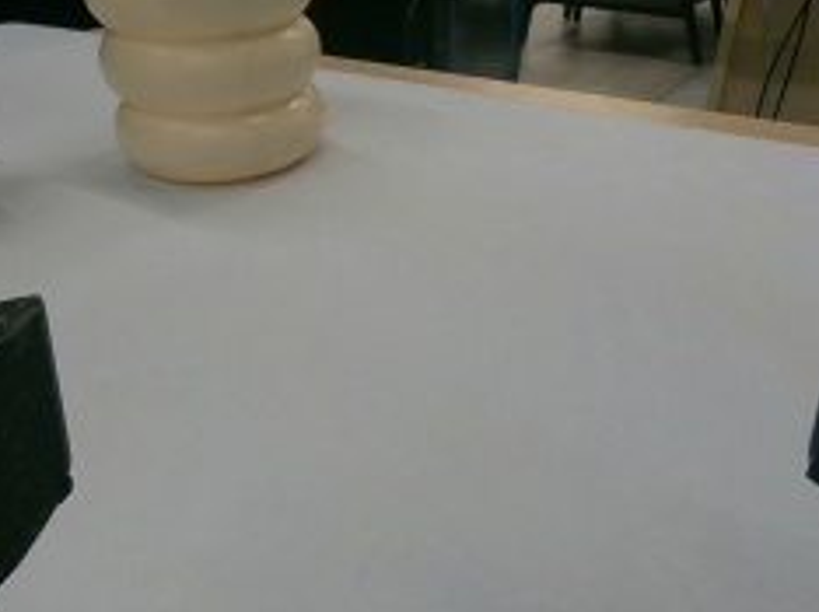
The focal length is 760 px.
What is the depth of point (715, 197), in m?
0.33
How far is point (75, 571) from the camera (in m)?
0.17
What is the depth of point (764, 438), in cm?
20.2
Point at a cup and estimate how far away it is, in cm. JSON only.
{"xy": [204, 57], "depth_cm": 32.4}
